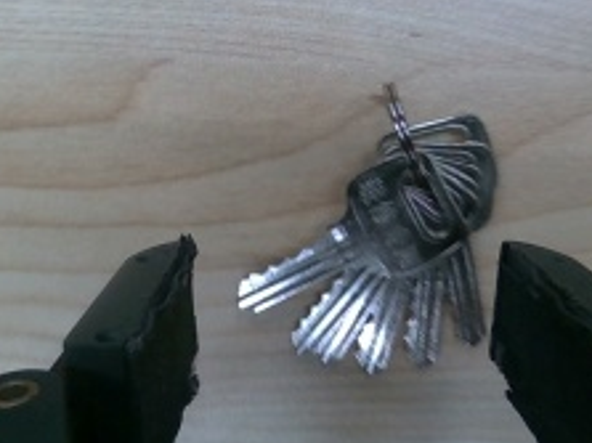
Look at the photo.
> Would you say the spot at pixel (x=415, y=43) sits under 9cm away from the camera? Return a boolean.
False
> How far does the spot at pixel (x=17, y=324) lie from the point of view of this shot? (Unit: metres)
0.137m.
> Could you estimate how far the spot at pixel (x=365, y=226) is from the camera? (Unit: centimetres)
12.8cm.
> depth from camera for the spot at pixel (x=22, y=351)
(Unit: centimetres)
13.8cm.
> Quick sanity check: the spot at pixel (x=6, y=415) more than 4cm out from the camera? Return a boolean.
True
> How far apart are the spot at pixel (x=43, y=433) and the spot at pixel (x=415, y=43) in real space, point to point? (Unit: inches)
3.9in.
